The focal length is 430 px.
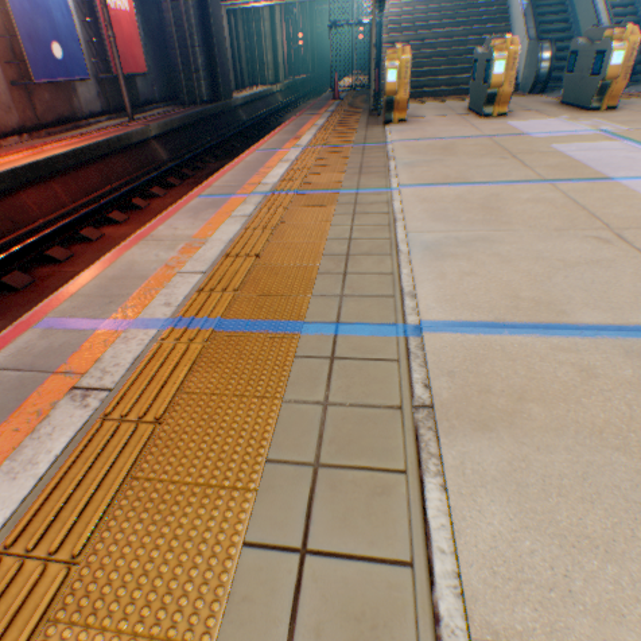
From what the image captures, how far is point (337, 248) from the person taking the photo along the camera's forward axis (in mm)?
3514

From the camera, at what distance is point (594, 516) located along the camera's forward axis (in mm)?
1393

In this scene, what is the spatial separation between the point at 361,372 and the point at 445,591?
1.03 meters

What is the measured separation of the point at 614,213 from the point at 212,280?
3366mm

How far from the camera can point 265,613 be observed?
3.83 ft

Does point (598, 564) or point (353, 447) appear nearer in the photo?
point (598, 564)

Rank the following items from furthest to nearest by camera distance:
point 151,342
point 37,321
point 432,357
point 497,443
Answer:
point 37,321, point 151,342, point 432,357, point 497,443

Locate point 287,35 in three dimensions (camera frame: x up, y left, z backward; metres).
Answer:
(27.67, 3.40, -42.80)

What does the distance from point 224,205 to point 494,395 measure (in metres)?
3.83

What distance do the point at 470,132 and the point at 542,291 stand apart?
6155 mm

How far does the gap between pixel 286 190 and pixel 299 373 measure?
3574 millimetres

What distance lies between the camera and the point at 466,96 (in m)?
13.6

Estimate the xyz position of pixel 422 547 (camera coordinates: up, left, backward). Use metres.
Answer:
(-0.70, -0.31, -1.33)

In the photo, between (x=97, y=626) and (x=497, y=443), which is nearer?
(x=97, y=626)

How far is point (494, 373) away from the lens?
2.02 meters

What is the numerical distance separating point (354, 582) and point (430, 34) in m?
17.2

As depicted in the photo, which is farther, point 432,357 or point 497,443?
point 432,357

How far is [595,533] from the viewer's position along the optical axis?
52.8 inches

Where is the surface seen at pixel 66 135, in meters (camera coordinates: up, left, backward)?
(5.35, 7.39, -12.14)

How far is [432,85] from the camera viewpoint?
13.9 m

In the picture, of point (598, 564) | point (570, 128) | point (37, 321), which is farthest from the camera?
point (570, 128)

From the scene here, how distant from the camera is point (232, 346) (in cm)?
232

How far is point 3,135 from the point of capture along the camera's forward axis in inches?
425
